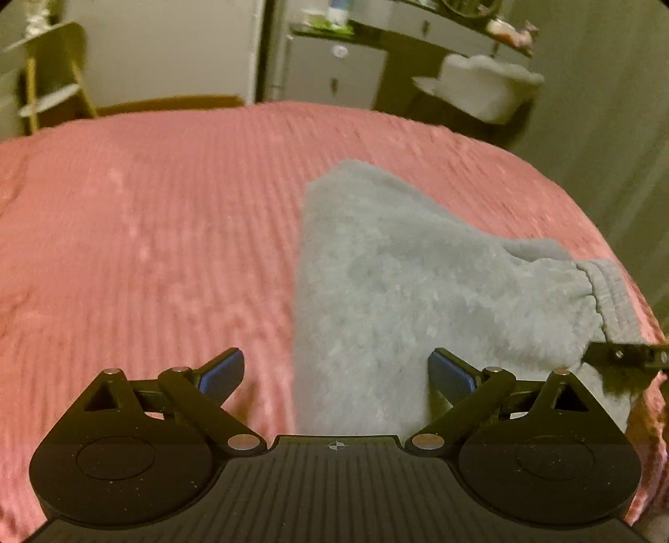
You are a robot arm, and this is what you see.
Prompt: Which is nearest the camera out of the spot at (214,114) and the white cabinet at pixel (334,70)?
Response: The spot at (214,114)

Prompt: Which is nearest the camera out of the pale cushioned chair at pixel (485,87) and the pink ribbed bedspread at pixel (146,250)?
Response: The pink ribbed bedspread

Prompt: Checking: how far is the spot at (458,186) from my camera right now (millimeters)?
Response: Approximately 386 mm

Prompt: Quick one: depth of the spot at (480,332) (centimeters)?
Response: Approximately 17.6 cm

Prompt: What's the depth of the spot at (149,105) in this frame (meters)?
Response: Approximately 1.360 m

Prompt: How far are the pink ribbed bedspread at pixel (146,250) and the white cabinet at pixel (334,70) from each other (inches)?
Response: Approximately 50.6 in

